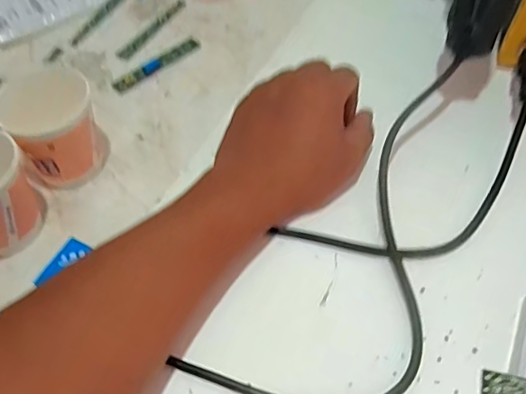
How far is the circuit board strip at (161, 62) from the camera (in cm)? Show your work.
Opposite edges: (114, 89), (196, 40)
True size: about 9.0 cm
Apparent size = sqrt((196 - 114)^2 + (89 - 40)^2) = 96 px
Focal length: about 520 px
Depth = focal length * true size / apparent size = 520 * 9.0 / 96 = 48.8 cm
